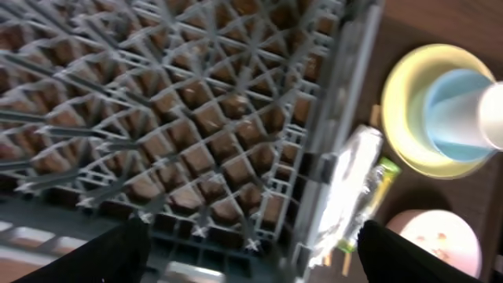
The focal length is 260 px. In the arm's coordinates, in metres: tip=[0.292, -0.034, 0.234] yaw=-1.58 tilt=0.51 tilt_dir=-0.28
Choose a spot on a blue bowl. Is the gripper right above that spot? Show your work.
Blue bowl: pixel (461, 81)
Spot straight below the gripper: (225, 173)
Offset right in the image: about 0.301 m
Offset up in the image: about 0.123 m
Image right, in the arm's axes = (cos(yaw), sin(yaw)) = (cos(-1.58), sin(-1.58)) = (-0.009, -1.000)
Image up, in the arm's axes = (-sin(yaw), cos(yaw)) = (1.000, -0.009)
Move = offset right * image right + offset up * image up = 0.301 * (-0.009, -1.000) + 0.123 * (1.000, -0.009) = (0.120, -0.302) m
New position = tip + move = (0.292, -0.034) + (0.120, -0.302) = (0.412, -0.336) m
Length of the move = sqrt(0.120^2 + (-0.302)^2) = 0.325 m
Lined up (within 0.02 m)? 0.325 >= 0.02, so no
